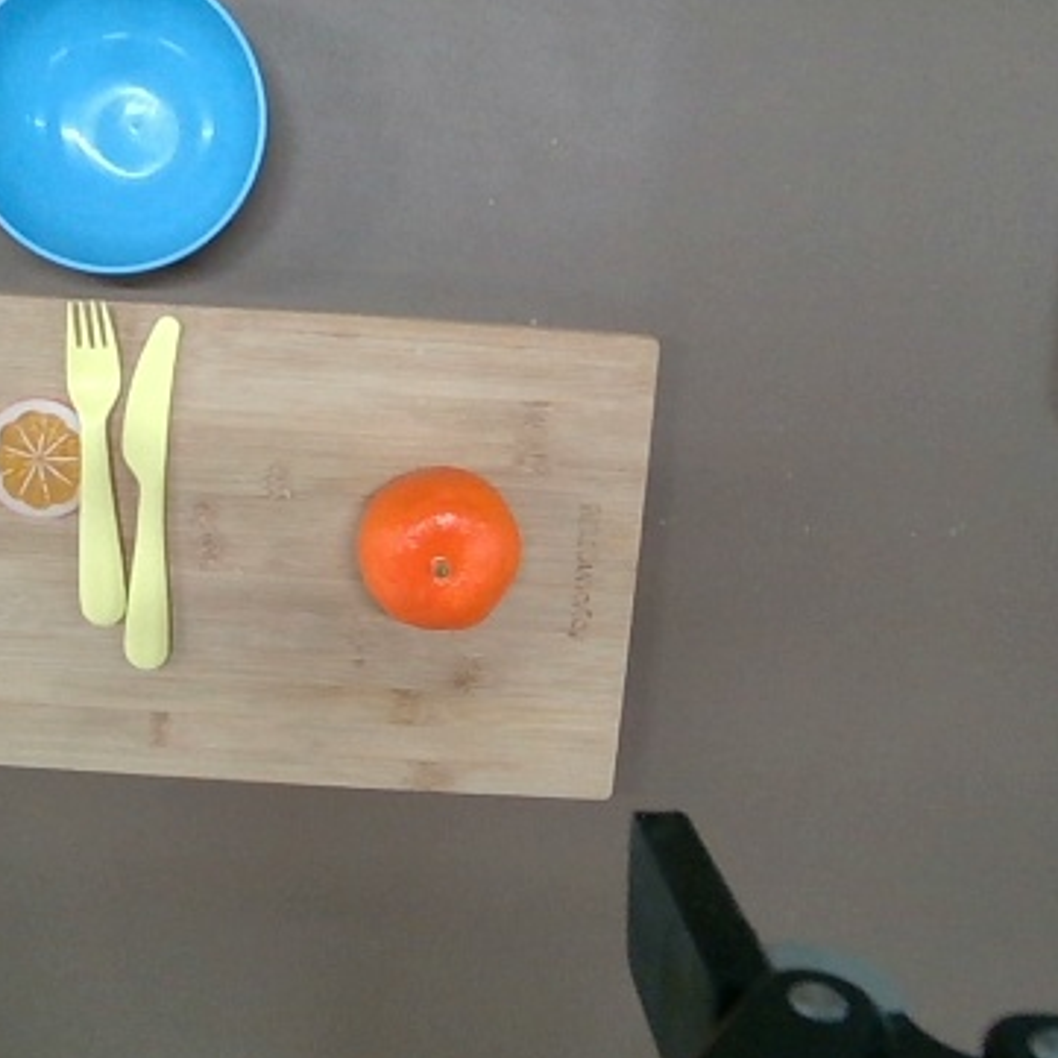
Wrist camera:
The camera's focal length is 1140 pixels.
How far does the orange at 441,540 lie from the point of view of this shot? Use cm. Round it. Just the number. 50
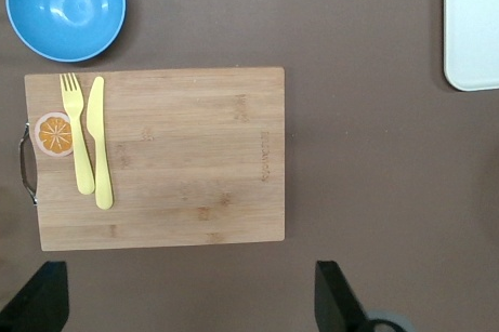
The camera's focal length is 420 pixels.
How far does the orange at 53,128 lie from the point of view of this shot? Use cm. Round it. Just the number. 53
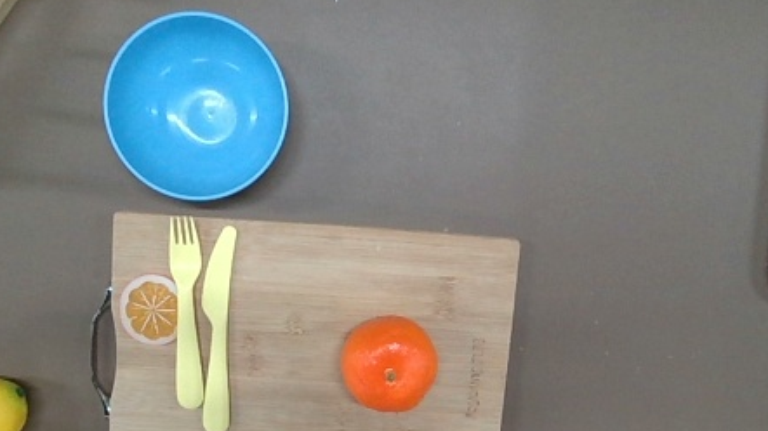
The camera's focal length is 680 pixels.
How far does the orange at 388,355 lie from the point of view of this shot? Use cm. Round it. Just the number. 50
